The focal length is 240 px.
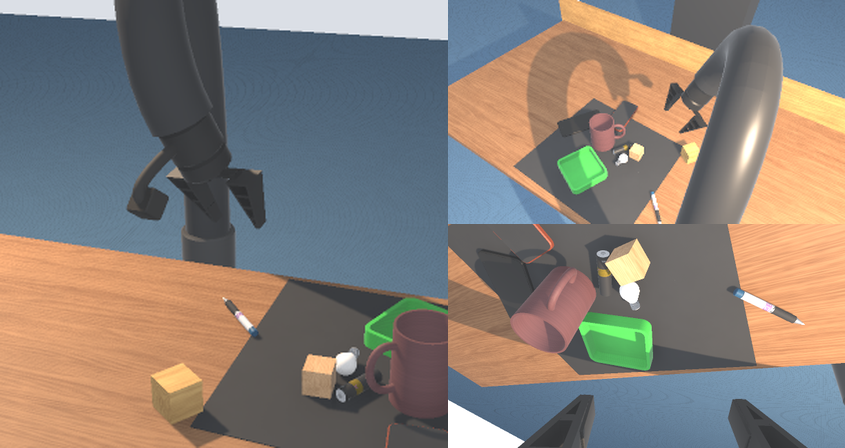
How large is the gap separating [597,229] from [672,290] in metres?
0.13

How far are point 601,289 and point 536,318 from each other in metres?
0.11

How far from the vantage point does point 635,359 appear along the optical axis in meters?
0.48

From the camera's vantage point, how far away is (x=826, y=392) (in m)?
1.49

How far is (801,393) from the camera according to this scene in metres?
1.56

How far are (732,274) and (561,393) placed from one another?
2.53 m

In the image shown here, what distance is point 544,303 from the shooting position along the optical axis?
0.30 m

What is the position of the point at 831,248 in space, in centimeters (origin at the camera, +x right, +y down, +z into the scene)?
(19.5, -9.2, 25.3)

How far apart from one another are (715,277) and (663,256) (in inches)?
2.86

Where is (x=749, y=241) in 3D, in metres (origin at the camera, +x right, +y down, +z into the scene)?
(0.114, -0.105, 0.267)

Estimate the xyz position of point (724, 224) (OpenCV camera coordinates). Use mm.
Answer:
(84, -120, 259)

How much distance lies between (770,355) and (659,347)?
0.19 meters

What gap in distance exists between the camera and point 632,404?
2299 millimetres

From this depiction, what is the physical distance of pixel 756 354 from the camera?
0.40 m

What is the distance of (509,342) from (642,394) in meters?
1.64

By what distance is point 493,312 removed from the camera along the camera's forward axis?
49.3 centimetres

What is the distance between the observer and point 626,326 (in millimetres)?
390

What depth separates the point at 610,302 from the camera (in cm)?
38.9
